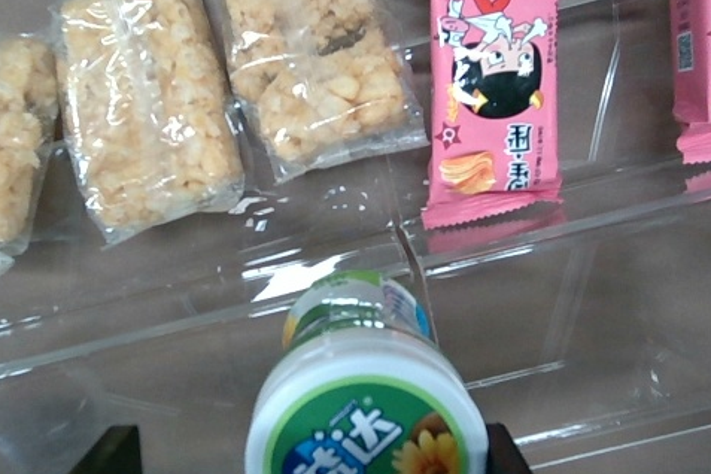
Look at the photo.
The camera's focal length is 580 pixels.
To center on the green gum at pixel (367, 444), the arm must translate right.
